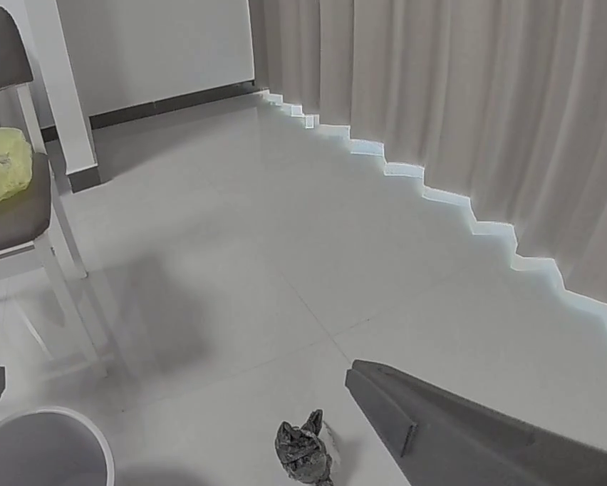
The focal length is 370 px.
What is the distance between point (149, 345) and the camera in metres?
0.823

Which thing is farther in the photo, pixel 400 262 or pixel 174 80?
pixel 174 80

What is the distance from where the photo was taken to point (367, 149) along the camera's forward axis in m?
1.647

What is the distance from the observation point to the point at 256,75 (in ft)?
7.311

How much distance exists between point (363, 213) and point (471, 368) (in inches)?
24.32

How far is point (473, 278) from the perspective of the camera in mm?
1073

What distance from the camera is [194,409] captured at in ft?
2.368

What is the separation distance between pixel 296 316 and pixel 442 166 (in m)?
0.763

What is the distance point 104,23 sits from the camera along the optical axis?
1.557 meters

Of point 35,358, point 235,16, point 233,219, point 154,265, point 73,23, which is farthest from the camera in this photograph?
point 235,16

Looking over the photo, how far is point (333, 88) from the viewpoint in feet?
5.460

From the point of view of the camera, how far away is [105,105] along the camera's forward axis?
182.3 centimetres

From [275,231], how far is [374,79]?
77.7cm

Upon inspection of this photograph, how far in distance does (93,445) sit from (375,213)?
42.34 inches

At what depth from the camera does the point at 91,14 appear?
1.493 metres

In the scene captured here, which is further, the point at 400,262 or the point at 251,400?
the point at 400,262

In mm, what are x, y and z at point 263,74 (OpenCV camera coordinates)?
(-210, -1047, 2186)

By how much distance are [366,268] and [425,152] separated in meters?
0.585

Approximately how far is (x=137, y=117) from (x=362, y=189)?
4.652ft

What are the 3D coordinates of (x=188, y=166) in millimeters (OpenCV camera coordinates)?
(-488, -330, 1526)

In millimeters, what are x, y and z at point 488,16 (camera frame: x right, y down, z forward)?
(587, -616, 971)

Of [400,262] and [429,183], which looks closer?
[400,262]

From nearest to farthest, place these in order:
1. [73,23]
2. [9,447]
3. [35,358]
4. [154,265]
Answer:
[9,447] < [35,358] < [154,265] < [73,23]
